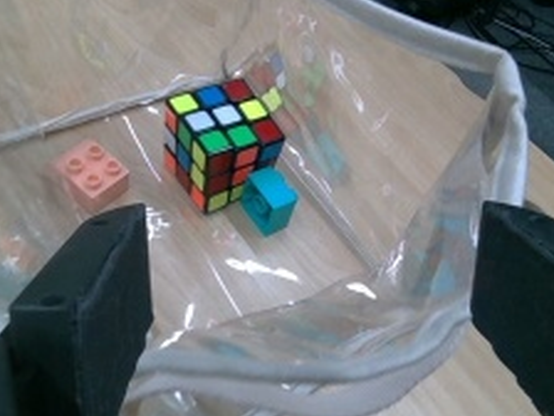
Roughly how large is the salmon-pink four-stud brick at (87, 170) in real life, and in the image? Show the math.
True size: about 4.1 cm
Endpoints: (69, 152), (114, 197)
Apparent size = sqrt((114 - 69)^2 + (197 - 152)^2) = 64 px
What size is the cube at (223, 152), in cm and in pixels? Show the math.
True size: about 8.1 cm
Endpoints: (223, 82), (223, 206)
Apparent size = 206 - 82 = 124 px
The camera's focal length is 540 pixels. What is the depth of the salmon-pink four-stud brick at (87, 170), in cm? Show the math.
Distance from the camera = focal length * true size / apparent size = 540 * 4.1 / 64 = 34.6 cm
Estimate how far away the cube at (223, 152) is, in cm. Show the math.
Distance from the camera = focal length * true size / apparent size = 540 * 8.1 / 124 = 35.3 cm
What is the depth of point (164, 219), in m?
0.352
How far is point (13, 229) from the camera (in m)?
0.326
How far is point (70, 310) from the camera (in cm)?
6.5
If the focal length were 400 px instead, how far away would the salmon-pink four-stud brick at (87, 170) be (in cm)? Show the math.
Distance from the camera = focal length * true size / apparent size = 400 * 4.1 / 64 = 25.6 cm
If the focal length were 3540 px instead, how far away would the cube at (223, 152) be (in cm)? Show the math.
Distance from the camera = focal length * true size / apparent size = 3540 * 8.1 / 124 = 231.2 cm
